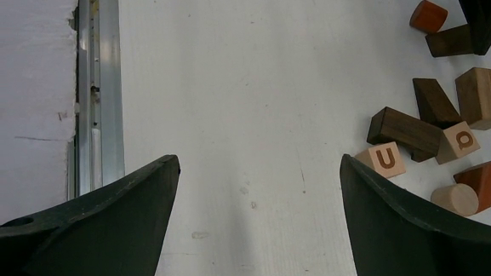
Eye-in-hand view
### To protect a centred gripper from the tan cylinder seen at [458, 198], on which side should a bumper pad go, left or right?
Right.

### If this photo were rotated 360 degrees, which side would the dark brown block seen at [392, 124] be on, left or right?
Right.

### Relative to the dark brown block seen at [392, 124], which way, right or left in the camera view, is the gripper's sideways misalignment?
Left.

